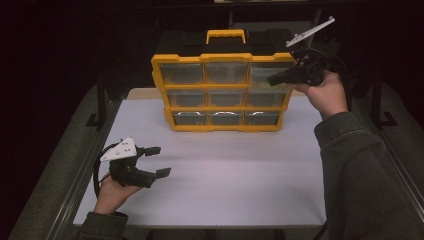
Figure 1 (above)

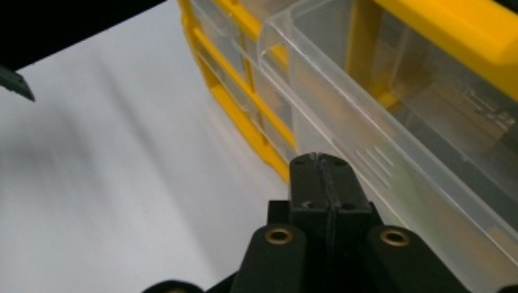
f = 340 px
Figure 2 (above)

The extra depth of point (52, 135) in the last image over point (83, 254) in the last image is 3.9 inches.
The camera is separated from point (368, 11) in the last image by 5.3 inches.
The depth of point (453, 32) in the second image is 3.5 inches.
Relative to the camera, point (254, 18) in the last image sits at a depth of 9.3 inches.
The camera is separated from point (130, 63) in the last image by 21.7 inches.
